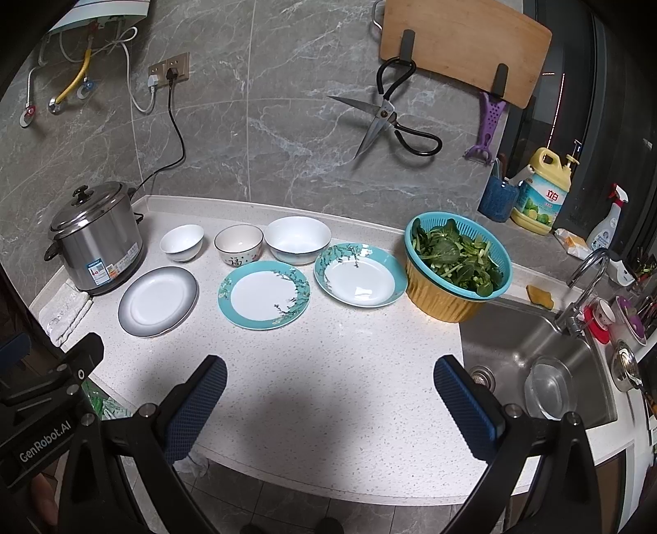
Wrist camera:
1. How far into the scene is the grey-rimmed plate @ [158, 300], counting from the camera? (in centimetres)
About 47.4 centimetres.
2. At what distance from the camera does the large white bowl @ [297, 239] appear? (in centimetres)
The camera is 67.0 centimetres from the large white bowl @ [297, 239].
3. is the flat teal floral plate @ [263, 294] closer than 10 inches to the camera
no
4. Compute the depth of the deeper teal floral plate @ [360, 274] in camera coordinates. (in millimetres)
The deeper teal floral plate @ [360, 274] sits about 592 millimetres away.
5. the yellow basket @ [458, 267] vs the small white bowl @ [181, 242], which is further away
The small white bowl is further away.
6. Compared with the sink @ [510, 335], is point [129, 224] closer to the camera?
yes
